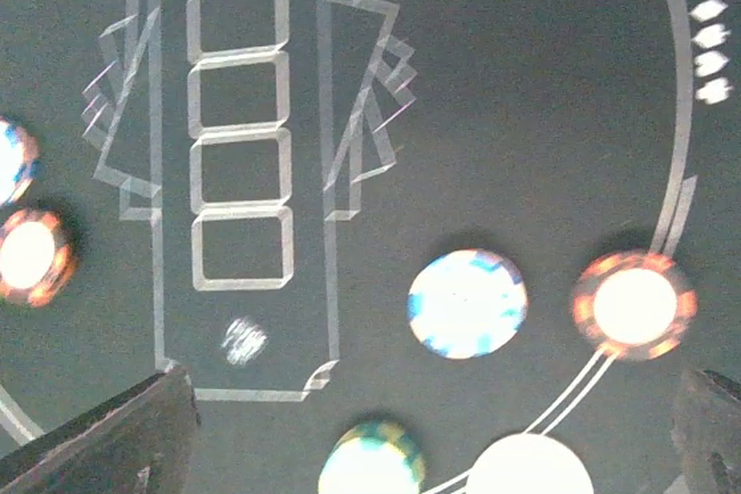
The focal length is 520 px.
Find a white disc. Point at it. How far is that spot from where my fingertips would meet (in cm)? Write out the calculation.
Where the fingertips would meet: pixel (434, 399), depth ≈ 9.6 cm
White disc: pixel (529, 485), depth ≈ 20.6 cm
Forward = object depth - fingertip depth = 20.6 - 9.6 = 11.0 cm
Right of the fingertips ≈ 4.1 cm
Down from the fingertips ≈ 7.3 cm
Straight-line distance = √(forward² + right² + down²) = √(11.0² + 4.1² + 7.3²) = 13.8 cm
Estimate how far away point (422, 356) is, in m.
0.219
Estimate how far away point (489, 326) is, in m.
0.200
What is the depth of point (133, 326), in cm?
24.5
